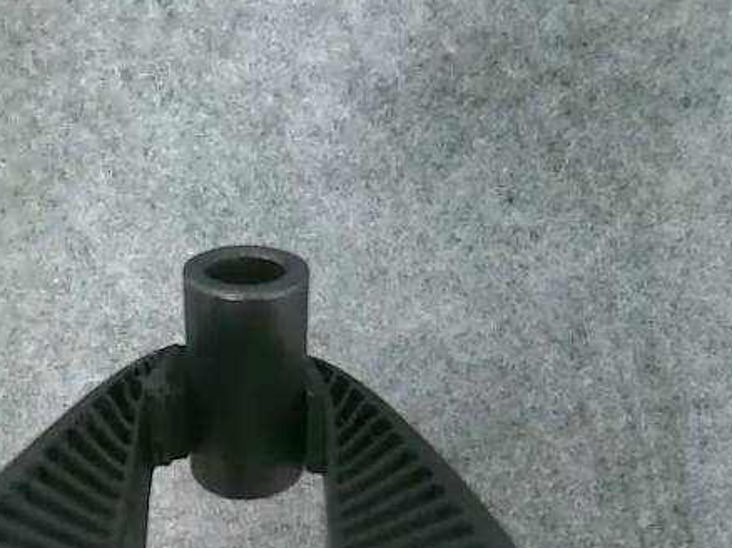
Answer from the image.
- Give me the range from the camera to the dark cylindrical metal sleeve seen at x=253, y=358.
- Approximately 0.116 m.
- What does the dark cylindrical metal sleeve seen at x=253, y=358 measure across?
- Approximately 0.020 m.
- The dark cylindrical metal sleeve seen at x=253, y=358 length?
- Approximately 0.042 m.
